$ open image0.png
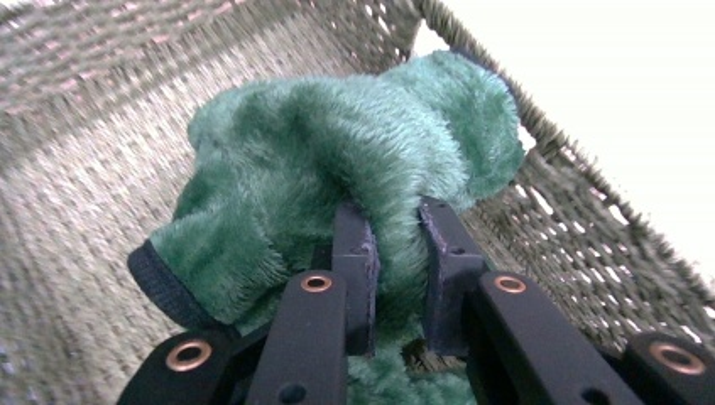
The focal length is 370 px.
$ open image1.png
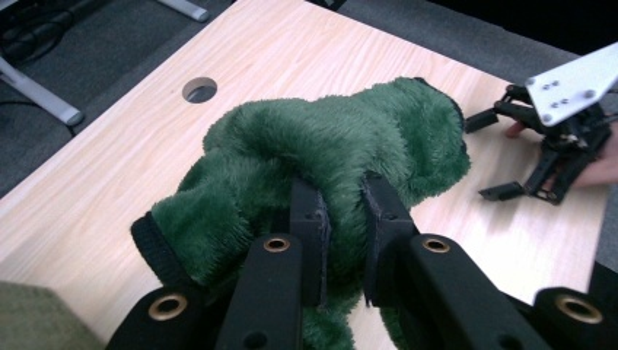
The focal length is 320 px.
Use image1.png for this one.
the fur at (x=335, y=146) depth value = 9.1 cm
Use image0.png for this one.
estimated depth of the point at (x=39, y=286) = 23.0 cm
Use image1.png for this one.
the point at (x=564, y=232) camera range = 34.8 cm
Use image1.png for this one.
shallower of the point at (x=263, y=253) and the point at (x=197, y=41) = the point at (x=263, y=253)
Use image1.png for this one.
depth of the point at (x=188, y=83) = 46.3 cm
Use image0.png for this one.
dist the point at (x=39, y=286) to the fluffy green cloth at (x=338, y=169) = 24.5 cm
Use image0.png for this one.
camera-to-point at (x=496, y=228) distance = 24.3 cm
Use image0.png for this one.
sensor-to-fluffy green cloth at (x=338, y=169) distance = 9.6 cm
